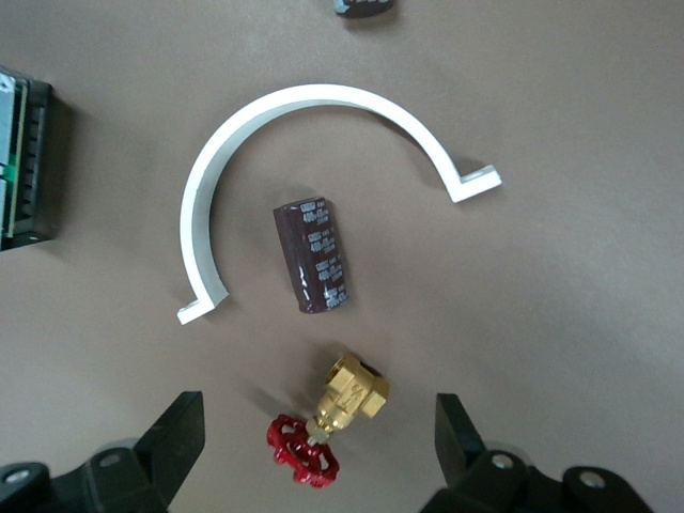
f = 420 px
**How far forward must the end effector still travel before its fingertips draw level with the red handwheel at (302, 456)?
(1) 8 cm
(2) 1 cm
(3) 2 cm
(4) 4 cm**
1

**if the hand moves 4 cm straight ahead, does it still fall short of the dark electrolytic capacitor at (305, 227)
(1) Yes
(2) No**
1

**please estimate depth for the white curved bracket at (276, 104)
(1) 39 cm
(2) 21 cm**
2

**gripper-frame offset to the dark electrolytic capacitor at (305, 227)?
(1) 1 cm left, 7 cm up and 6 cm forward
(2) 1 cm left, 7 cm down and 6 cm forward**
1

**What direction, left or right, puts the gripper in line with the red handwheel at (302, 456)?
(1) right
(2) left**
2

